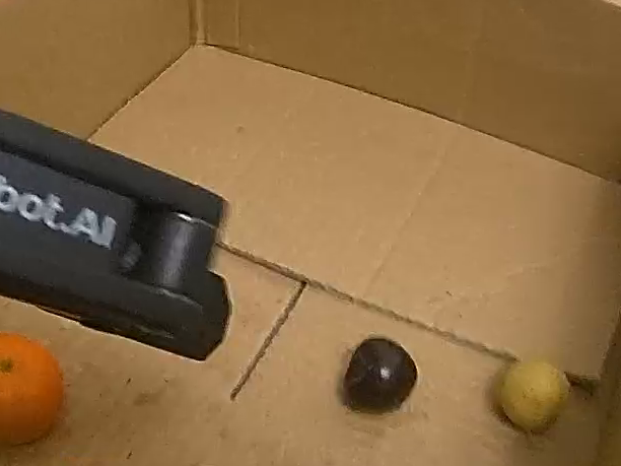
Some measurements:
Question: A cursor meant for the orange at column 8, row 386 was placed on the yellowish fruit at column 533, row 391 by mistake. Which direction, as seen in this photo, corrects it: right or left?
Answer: left

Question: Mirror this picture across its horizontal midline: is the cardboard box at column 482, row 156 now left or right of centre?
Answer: right

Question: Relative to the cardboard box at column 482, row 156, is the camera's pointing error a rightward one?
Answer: no

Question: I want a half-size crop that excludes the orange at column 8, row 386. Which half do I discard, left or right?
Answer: left

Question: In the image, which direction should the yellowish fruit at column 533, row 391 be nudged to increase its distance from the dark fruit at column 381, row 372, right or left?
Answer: right

